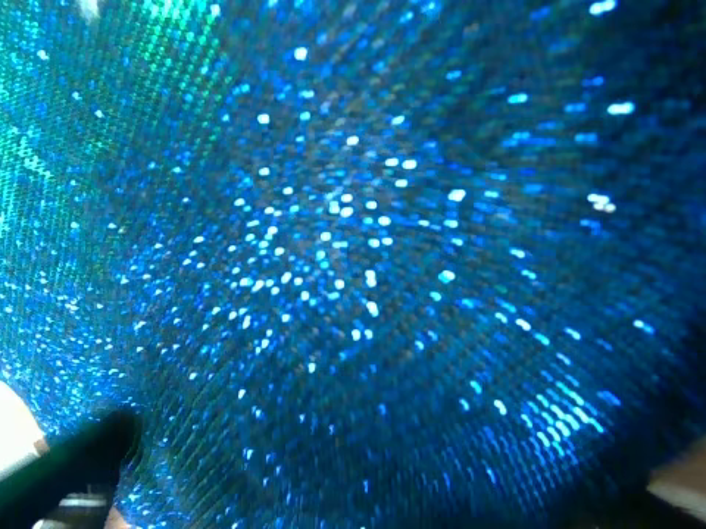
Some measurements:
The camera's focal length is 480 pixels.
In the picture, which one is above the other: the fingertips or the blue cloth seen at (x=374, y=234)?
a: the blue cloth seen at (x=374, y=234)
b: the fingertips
a
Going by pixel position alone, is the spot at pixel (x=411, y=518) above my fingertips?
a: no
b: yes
a
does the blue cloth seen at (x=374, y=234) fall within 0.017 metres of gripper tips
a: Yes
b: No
b
